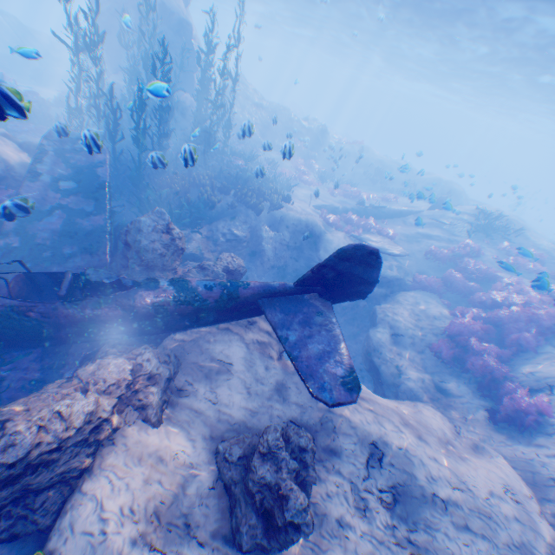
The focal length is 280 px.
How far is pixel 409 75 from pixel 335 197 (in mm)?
35342

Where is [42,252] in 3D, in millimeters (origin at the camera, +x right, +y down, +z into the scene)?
(-5891, -621, 6969)

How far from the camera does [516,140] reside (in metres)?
78.4

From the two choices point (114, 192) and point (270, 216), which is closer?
point (114, 192)

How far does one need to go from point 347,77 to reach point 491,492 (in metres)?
90.0

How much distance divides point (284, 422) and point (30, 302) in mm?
5122

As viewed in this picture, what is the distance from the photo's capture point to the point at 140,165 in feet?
34.9

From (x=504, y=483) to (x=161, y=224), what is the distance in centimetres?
921

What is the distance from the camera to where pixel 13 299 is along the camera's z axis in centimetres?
488

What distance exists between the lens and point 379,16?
2027 cm

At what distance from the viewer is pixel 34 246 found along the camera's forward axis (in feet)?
23.0

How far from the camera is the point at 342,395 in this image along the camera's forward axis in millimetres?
4574

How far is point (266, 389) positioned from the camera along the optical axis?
18.8ft

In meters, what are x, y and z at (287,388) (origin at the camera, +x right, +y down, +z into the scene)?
(0.21, 2.31, 5.81)

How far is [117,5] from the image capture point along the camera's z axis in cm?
1766

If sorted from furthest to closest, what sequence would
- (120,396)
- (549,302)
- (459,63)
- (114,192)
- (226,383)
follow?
(459,63) → (549,302) → (114,192) → (226,383) → (120,396)

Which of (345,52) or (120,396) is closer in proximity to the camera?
(120,396)

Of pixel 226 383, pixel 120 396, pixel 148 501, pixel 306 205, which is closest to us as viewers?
pixel 148 501

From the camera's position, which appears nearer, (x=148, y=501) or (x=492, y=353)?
(x=148, y=501)

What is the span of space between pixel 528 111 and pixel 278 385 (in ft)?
174

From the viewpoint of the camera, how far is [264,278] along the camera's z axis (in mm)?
14836

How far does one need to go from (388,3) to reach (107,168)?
2416 centimetres

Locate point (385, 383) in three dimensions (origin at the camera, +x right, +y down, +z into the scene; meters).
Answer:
(3.80, 3.74, 9.77)
